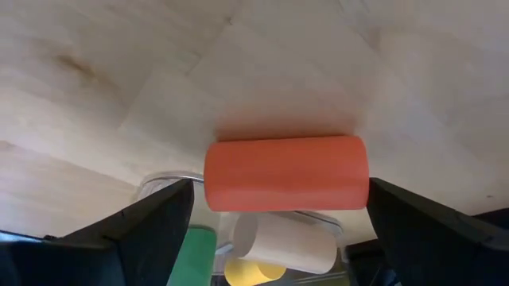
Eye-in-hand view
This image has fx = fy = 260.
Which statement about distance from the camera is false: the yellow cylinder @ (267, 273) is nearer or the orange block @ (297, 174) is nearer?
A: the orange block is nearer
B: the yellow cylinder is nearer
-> B
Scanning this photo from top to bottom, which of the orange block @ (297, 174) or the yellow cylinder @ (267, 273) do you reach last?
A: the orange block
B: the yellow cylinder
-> B
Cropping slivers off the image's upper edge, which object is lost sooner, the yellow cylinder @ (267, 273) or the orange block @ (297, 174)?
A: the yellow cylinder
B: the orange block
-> B
